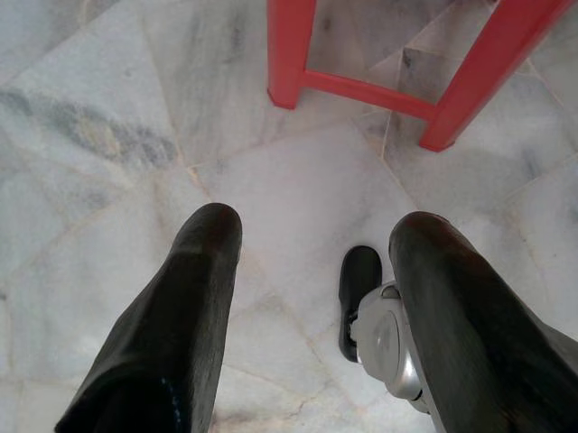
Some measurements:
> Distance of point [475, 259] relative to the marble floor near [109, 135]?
Around 74.1 centimetres, point to point.
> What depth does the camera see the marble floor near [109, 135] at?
About 69.2 centimetres.
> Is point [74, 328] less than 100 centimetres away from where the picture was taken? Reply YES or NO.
YES
